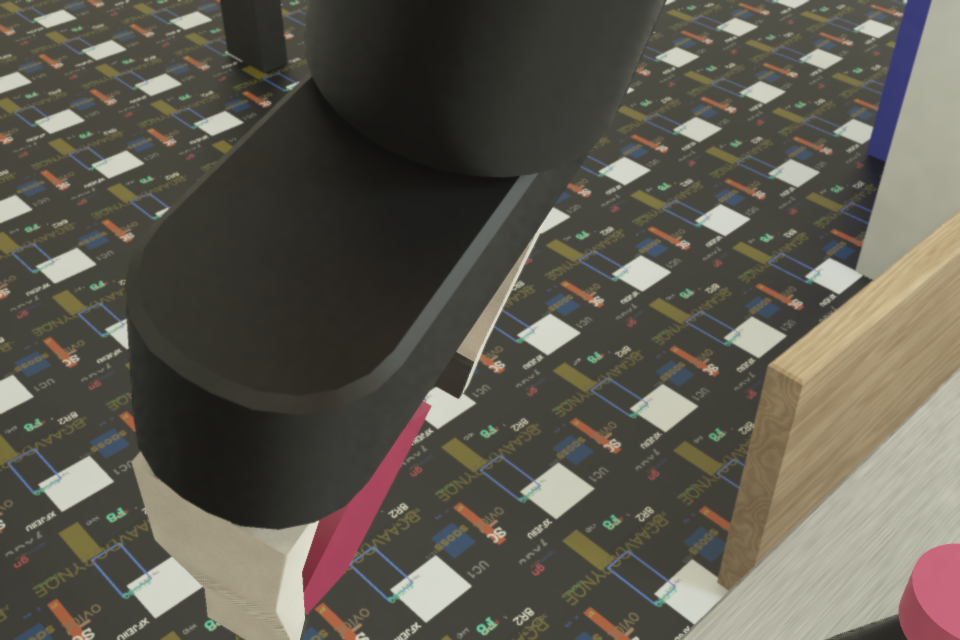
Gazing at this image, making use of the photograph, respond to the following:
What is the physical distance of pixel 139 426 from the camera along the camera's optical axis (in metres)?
0.163

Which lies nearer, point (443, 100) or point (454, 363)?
point (443, 100)

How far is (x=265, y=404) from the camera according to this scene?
13.9cm

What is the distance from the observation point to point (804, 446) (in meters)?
1.411

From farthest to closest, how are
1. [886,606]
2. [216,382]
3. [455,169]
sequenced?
[886,606] → [455,169] → [216,382]

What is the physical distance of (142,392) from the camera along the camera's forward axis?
0.153 meters

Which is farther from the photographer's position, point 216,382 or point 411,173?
point 411,173

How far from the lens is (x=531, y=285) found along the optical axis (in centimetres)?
213.5

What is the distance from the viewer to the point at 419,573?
1.602 metres

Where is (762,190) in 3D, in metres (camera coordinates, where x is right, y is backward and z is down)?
(0.622, -2.404, -0.285)

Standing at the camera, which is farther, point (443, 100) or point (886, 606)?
point (886, 606)

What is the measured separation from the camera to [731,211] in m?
2.339

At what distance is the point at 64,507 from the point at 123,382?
28.5 cm

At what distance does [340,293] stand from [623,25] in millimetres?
54

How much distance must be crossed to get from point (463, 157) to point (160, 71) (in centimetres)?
284.9

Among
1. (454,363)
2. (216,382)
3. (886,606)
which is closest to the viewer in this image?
(216,382)

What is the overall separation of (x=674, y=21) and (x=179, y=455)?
309.8cm

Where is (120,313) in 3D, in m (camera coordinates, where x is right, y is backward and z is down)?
(-0.678, -2.060, -0.012)

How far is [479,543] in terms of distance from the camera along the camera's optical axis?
1.646 metres

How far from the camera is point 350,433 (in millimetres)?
151

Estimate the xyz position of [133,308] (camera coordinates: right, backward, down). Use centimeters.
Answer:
(-4.5, -14.3, -0.2)

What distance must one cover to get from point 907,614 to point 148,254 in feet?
0.662
